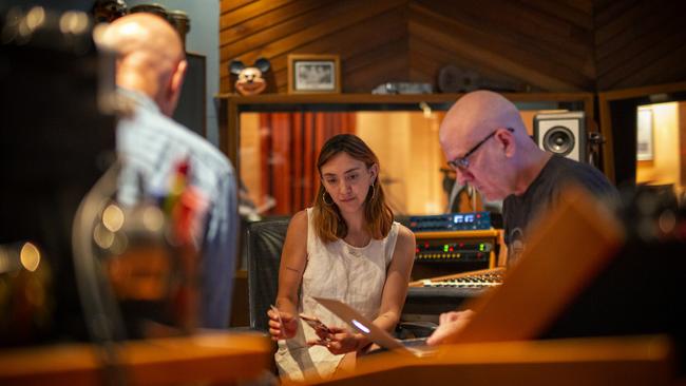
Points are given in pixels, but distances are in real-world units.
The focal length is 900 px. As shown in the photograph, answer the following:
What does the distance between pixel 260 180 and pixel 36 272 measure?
5300 mm

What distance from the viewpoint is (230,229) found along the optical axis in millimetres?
1649

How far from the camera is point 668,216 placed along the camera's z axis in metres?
1.50

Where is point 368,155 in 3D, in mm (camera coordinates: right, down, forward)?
(98, -142, 3422)

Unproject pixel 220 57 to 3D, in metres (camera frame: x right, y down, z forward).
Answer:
(-0.90, -0.99, 6.61)

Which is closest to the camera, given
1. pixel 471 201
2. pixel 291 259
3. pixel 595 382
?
pixel 595 382

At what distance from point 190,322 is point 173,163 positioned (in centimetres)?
39

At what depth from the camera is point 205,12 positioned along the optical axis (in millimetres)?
6586

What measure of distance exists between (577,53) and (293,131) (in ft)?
7.16

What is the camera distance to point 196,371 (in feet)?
3.90

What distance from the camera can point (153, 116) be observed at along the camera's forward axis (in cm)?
162

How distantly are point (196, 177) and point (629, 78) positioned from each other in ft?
18.0

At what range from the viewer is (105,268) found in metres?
1.25

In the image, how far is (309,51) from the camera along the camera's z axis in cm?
670

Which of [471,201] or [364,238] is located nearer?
[364,238]

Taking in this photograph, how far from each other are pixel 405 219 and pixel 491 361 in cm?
443

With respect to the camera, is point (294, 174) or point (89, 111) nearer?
point (89, 111)

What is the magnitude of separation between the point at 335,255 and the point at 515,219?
0.90 metres

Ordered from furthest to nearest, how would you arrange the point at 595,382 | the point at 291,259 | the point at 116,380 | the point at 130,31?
the point at 291,259, the point at 130,31, the point at 595,382, the point at 116,380

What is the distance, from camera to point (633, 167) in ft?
21.3

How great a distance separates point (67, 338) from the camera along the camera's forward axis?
1.24 metres

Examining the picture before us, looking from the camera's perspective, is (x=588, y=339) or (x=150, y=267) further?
(x=588, y=339)

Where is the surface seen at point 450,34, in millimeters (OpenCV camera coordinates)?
(794, -1177, 6707)
